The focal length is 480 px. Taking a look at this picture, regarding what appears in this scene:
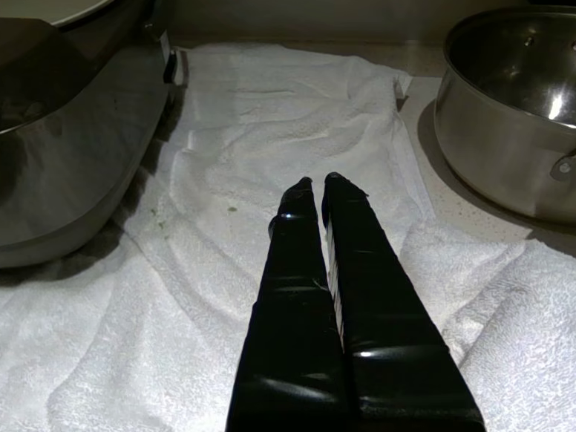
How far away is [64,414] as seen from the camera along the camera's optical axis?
301 mm

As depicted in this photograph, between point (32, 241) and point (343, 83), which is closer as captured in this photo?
point (32, 241)

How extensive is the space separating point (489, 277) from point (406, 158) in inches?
7.68

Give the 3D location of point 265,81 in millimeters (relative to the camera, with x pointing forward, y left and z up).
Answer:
(587, 29, 166)

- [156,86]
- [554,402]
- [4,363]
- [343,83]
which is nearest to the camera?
[554,402]

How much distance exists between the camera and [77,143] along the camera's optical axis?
1.069 ft

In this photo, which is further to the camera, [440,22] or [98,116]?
[440,22]

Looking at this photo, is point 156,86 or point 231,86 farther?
point 231,86

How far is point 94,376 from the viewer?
0.319 metres

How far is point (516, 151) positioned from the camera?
1.283 feet

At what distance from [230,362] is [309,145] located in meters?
0.259

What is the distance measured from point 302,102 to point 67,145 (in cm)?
29.8

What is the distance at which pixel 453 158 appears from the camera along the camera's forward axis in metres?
0.452

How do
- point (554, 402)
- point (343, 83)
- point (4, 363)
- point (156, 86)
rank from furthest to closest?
point (343, 83) → point (156, 86) → point (4, 363) → point (554, 402)

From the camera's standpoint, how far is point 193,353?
1.104 ft

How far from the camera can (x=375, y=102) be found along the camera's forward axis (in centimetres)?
52.6

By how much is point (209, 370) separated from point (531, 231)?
31.3 cm

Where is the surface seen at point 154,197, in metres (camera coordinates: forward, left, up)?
(0.444, 0.126, 0.017)

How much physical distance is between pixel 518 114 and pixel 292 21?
0.371 meters

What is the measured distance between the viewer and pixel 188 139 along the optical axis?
509 mm

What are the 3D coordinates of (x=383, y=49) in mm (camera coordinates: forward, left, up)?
(639, -128, 224)

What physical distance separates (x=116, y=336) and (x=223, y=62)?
398mm

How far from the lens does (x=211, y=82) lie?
0.587 m
